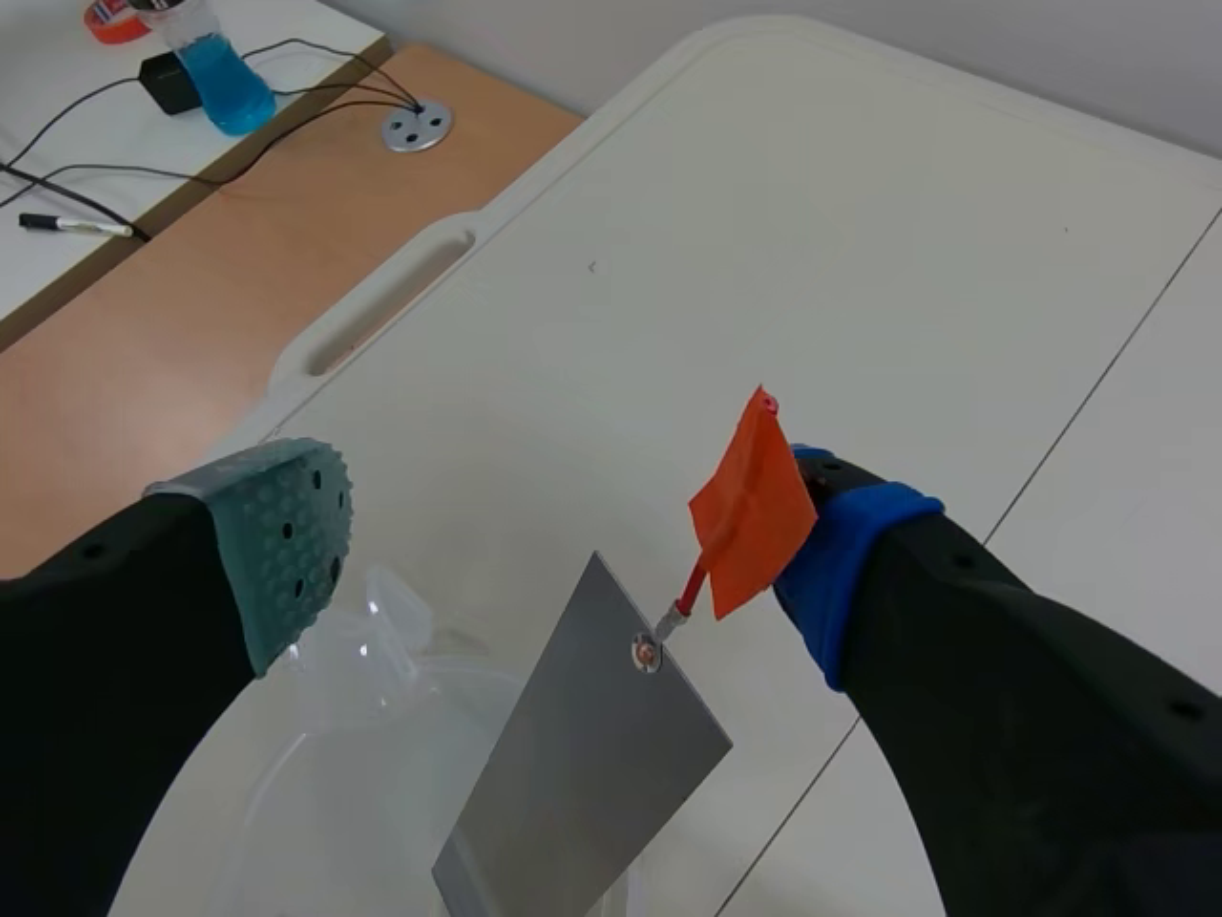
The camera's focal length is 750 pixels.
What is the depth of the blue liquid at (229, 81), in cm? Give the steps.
Actual span: about 5.8 cm
Opposite edges: (201, 98), (251, 69)
Apparent span = sqrt((251 - 201)^2 + (98 - 69)^2) = 58 px
Distance from the camera = focal length * actual span / apparent span = 750 * 5.8 / 58 = 75.0 cm
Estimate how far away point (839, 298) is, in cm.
32.7
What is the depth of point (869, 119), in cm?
37.5
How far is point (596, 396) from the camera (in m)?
0.32
